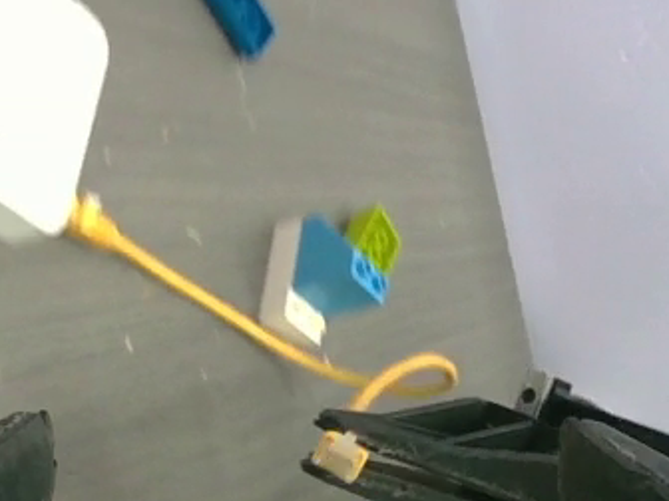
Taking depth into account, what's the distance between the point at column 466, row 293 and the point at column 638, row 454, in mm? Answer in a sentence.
The real-world distance between the point at column 466, row 293 and the point at column 638, row 454 is approximately 586 mm.
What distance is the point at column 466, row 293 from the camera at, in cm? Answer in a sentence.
The point at column 466, row 293 has a depth from the camera of 70.2 cm.
